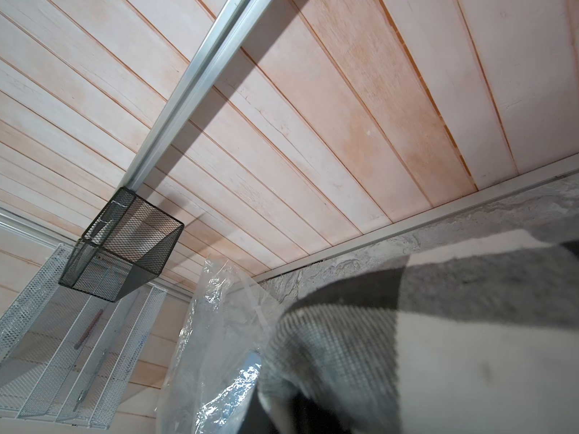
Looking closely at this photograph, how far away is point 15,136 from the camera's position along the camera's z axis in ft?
1.504

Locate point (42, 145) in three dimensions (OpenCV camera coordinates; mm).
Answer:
(-478, -129, 466)

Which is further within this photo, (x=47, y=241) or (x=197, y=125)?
(x=47, y=241)

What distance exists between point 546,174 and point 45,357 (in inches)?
41.94

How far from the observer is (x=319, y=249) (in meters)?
0.579

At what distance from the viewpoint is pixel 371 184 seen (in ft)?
1.349

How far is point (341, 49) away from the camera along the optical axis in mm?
274

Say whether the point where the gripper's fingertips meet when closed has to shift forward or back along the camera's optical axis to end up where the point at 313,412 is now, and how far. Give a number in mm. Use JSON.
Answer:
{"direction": "back", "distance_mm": 35}

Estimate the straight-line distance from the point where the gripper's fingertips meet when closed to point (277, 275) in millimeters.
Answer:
565

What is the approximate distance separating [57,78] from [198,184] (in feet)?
0.810

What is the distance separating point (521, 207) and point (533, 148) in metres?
0.073

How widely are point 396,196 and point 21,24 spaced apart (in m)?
0.579

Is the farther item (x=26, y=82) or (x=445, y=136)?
(x=26, y=82)

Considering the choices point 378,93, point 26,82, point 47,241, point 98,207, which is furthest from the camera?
point 47,241

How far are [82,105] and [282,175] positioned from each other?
0.340 meters

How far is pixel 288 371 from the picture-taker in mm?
72

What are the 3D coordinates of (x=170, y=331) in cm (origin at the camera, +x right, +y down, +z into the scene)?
(-40.5, 36.3, 83.2)

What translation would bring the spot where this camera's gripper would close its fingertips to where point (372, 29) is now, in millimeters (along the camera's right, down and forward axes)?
(88, -236, 160)

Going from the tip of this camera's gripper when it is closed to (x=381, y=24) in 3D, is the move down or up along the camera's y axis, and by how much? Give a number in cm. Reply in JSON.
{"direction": "up", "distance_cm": 23.8}

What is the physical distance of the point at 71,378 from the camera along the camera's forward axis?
2.018 feet

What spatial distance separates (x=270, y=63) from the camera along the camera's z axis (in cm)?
29.9

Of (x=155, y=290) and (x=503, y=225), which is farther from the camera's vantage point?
(x=155, y=290)

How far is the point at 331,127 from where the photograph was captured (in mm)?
348

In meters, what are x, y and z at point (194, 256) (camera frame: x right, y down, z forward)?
(-0.277, 0.107, 0.710)

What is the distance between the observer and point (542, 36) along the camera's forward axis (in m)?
0.233

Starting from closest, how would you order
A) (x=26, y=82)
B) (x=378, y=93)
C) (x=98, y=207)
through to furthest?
(x=378, y=93) → (x=26, y=82) → (x=98, y=207)
